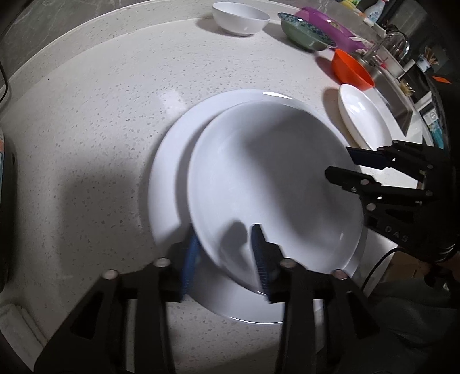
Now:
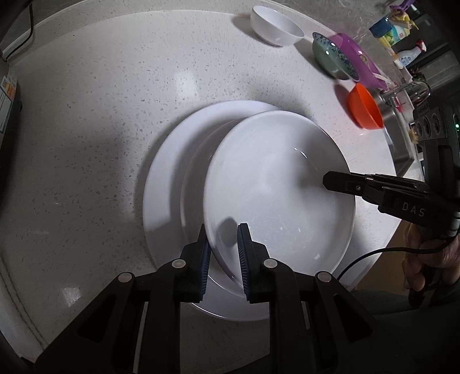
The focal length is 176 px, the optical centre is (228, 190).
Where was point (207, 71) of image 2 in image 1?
[185, 75]
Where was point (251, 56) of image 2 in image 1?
[225, 50]
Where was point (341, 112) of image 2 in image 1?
[330, 82]
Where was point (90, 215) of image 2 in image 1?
[101, 246]
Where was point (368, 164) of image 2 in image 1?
[371, 126]
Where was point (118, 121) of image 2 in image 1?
[108, 146]
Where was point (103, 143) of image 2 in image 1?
[98, 172]
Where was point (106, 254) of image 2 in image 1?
hidden
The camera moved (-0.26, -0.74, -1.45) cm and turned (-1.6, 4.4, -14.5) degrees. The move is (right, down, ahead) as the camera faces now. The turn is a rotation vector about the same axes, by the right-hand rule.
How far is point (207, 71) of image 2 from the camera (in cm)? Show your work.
Same point in image 1: (185, 75)
Lens distortion: too large to triangulate
Estimated depth ≈ 21.2 cm
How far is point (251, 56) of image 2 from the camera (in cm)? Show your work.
Same point in image 1: (225, 50)
Lens distortion: too large to triangulate
Estimated depth ≈ 25.4 cm
